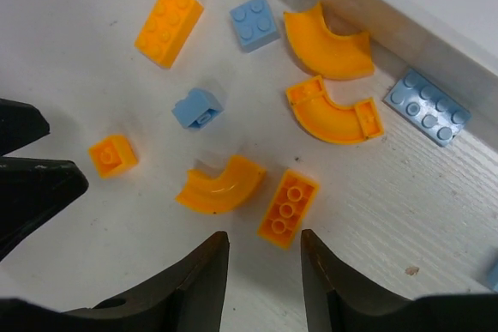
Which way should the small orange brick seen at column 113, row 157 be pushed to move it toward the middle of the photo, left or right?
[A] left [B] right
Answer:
B
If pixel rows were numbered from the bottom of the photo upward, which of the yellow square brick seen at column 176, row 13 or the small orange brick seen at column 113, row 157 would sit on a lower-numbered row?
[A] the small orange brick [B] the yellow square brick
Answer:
A
